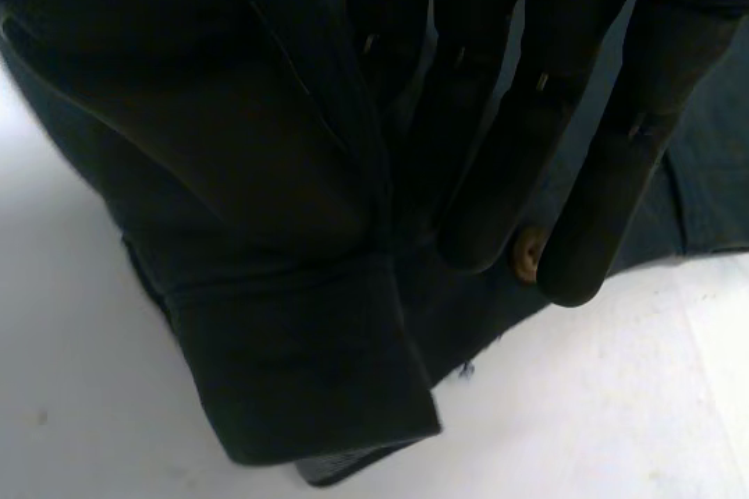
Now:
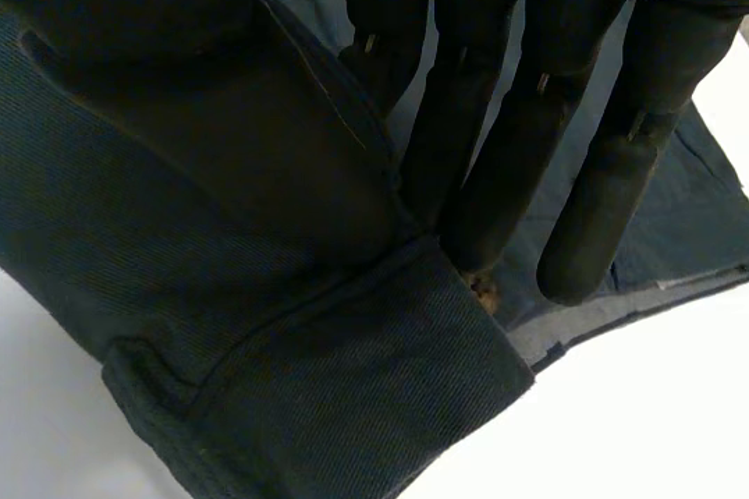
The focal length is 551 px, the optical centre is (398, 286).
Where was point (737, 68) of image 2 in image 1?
out of view
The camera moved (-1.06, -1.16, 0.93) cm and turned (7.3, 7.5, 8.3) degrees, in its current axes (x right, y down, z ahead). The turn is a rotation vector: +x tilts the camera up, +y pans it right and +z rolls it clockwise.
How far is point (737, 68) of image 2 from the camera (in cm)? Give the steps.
Match in image 1: out of view, so can't triangulate
Estimated depth ≈ 55.0 cm
